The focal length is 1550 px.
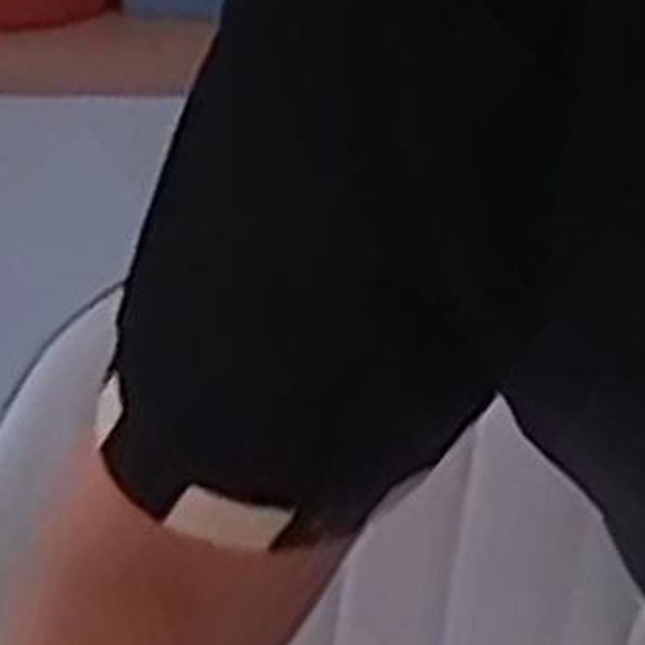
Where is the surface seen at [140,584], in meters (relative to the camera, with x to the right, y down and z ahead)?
(-0.048, 0.070, 0.407)

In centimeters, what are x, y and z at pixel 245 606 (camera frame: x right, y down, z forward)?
(-2.1, 7.8, 42.3)

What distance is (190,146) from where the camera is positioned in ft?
1.20

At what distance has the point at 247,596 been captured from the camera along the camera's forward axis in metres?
0.42

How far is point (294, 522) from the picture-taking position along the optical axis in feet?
1.25

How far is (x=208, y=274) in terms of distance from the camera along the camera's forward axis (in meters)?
0.37

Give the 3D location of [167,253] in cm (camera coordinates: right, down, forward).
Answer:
(-3.7, -1.7, 37.3)

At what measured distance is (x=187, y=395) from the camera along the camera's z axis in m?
0.37

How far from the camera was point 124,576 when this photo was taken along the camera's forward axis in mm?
405

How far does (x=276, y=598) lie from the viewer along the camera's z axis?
42.8cm

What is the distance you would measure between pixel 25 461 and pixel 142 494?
55.0 centimetres

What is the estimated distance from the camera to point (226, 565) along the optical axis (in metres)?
0.42

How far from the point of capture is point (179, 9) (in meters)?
1.23

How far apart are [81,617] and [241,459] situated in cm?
6.8
